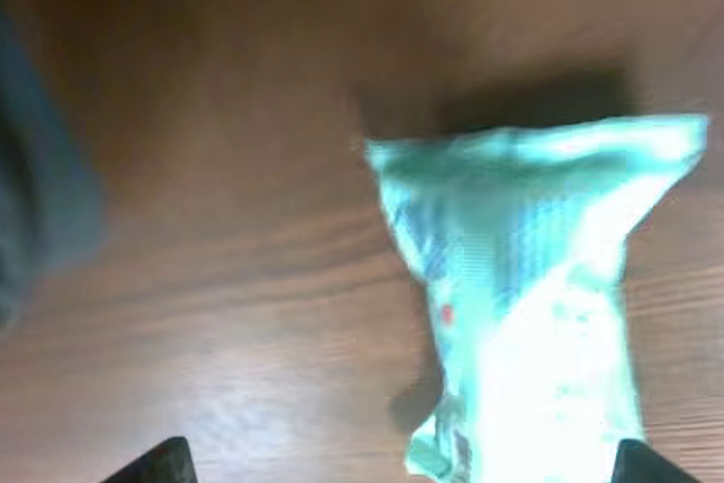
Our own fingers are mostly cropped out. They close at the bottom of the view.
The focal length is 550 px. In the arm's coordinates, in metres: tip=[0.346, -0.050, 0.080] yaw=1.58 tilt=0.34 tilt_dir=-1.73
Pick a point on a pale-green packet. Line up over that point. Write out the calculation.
Pale-green packet: at (535, 352)
Spot straight below the gripper: (474, 330)
Offset right in the image: about 0.016 m
Offset up in the image: about -0.004 m
Image right, in the arm's axes = (cos(yaw), sin(yaw)) = (cos(1.58), sin(1.58)) = (-0.009, 1.000)
Image up, in the arm's axes = (-sin(yaw), cos(yaw)) = (-1.000, -0.009)
Move = offset right * image right + offset up * image up = 0.016 * (-0.009, 1.000) + (-0.004) * (-1.000, -0.009) = (0.004, 0.016) m
Target = tip + move = (0.346, -0.050) + (0.004, 0.016) = (0.350, -0.034) m
Distance to move = sqrt(0.004^2 + 0.016^2) = 0.016 m
Lined up before moving (within 0.02 m)? 0.016 < 0.02, so yes
